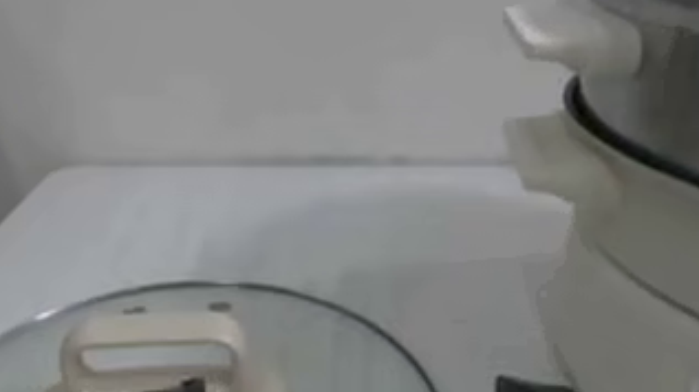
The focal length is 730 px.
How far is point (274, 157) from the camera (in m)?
0.68
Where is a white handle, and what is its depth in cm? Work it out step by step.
Pixel: (570, 34)
Opposite edges: (514, 36), (638, 36)
Apparent size = 638 - 514 = 124 px
Actual size ≈ 4.8 cm
Depth = focal length × actual size / apparent size = 730 × 4.8 / 124 = 28.3 cm
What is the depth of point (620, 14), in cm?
29.7
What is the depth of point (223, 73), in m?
0.65
